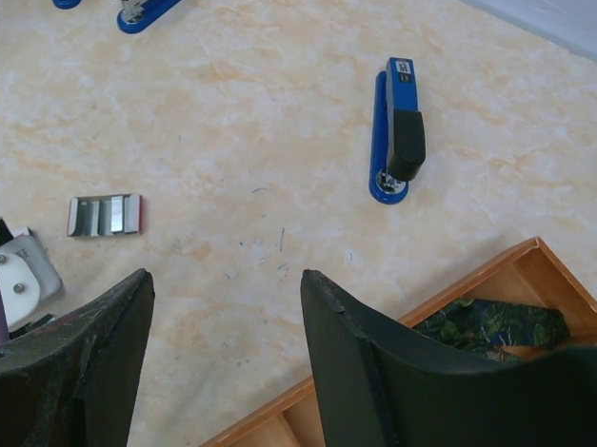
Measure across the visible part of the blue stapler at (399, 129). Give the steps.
Physical size ≈ 14.9 cm
Endpoints: (394, 203), (404, 59)
Apparent size = √((404 - 394)² + (203 - 59)²) = 144 px
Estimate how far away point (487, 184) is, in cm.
40.8
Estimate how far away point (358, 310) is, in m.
0.101
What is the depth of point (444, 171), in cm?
41.4
